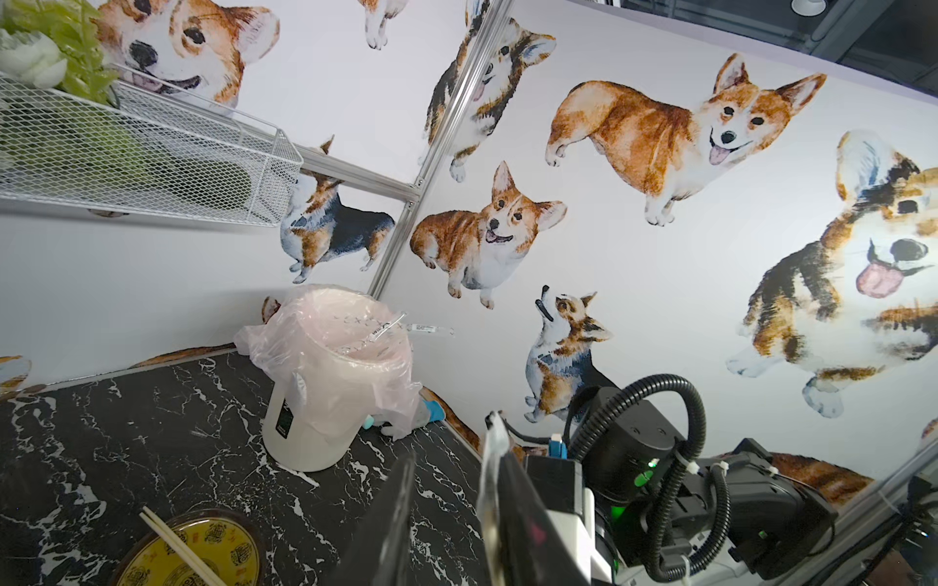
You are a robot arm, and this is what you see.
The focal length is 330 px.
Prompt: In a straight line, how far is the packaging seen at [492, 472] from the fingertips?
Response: 0.018 meters

